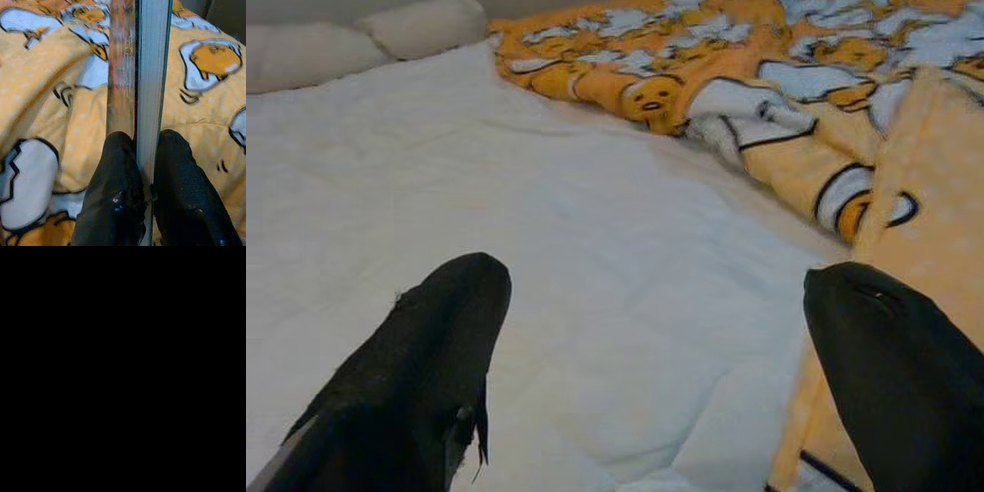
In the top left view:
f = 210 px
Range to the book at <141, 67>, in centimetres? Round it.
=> The camera is separated from the book at <141, 67> by 7 centimetres.
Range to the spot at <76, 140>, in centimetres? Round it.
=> The camera is separated from the spot at <76, 140> by 33 centimetres.
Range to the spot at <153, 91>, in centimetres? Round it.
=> The camera is separated from the spot at <153, 91> by 7 centimetres.
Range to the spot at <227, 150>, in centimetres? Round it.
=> The camera is separated from the spot at <227, 150> by 39 centimetres.
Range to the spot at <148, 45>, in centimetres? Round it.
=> The camera is separated from the spot at <148, 45> by 7 centimetres.
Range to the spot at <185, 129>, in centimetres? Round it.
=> The camera is separated from the spot at <185, 129> by 37 centimetres.
